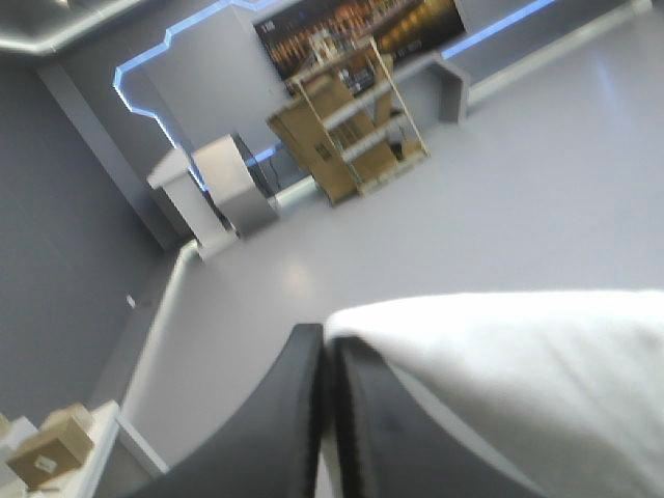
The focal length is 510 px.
How much farther the spot at pixel (329, 410) is than the spot at pixel (273, 444) from the camera: 4.3 centimeters.
How much farther the spot at pixel (273, 394) is than the spot at pixel (278, 468) from the camera: 2.1 centimeters.
Straight-line distance, the spot at pixel (273, 394) to the spot at pixel (273, 444): 1.5 centimeters.
